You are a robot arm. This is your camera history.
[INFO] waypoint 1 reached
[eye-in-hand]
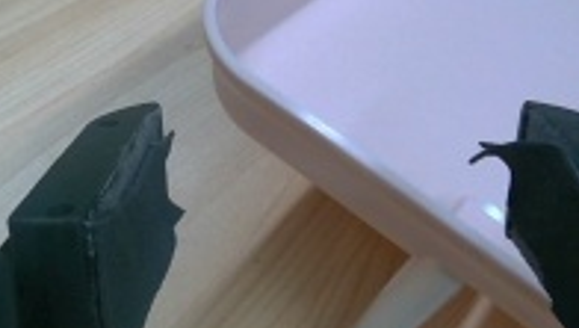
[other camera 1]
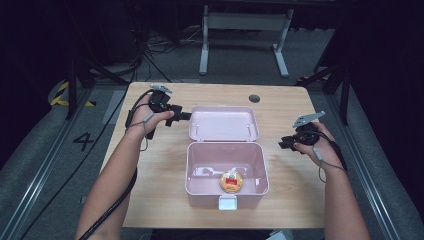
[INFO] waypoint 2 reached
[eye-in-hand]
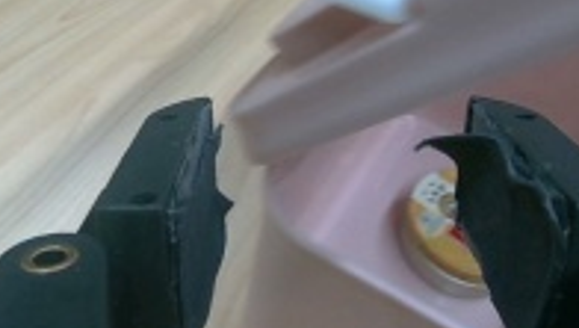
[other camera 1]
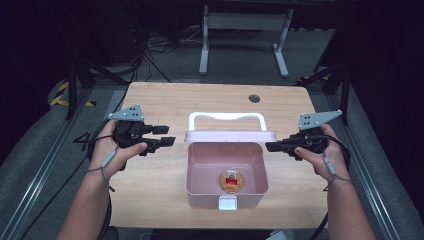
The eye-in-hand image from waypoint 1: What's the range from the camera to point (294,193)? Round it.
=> 24 cm
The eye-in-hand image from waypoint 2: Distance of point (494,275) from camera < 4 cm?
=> no
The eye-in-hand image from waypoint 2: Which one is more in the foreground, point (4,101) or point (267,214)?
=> point (267,214)
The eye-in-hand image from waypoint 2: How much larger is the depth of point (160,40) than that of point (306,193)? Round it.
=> 6 cm
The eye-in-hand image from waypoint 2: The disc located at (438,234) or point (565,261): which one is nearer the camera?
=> point (565,261)
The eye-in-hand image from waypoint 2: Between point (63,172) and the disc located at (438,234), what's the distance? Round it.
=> 20 cm
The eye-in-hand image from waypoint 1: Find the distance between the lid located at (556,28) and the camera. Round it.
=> 21 cm
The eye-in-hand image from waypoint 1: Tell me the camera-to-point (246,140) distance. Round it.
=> 25 cm
